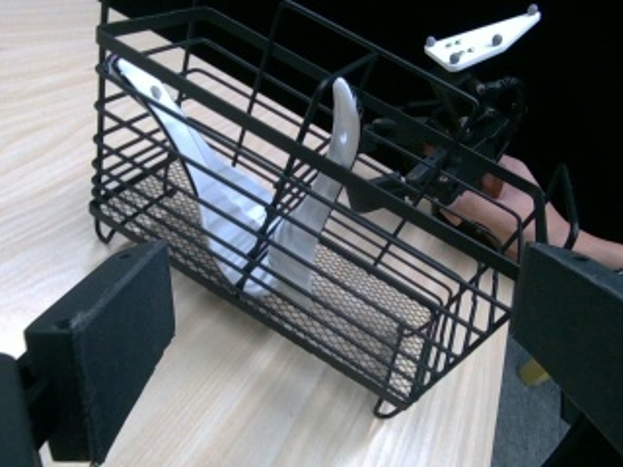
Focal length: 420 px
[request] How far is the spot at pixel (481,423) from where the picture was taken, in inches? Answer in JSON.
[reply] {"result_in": 10.1}
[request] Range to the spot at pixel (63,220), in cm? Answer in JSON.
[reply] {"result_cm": 25.4}
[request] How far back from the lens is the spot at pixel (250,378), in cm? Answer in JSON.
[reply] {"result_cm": 22.3}
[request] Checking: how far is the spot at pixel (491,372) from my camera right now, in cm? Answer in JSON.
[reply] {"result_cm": 28.8}
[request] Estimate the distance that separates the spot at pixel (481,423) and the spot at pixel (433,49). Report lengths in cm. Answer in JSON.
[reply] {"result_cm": 25.8}
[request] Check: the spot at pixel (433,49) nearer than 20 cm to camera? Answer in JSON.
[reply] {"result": false}
